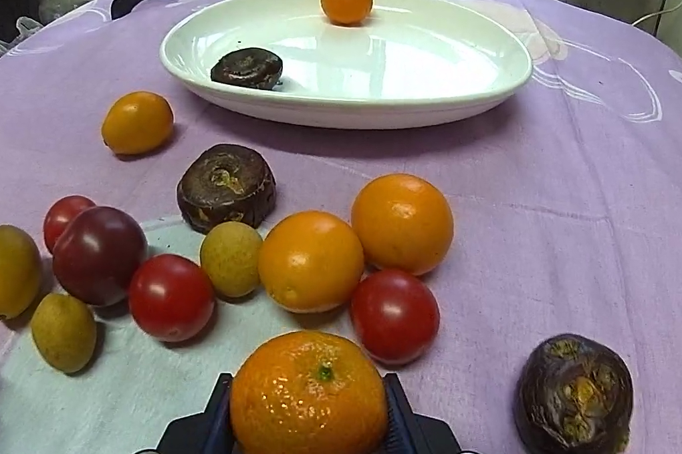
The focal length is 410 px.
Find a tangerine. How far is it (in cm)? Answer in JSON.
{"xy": [307, 406], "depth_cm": 9.3}
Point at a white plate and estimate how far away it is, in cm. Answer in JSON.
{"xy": [441, 106], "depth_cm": 17.4}
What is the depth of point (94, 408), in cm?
12.8
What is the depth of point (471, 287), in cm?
15.4
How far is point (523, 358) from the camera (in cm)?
13.4
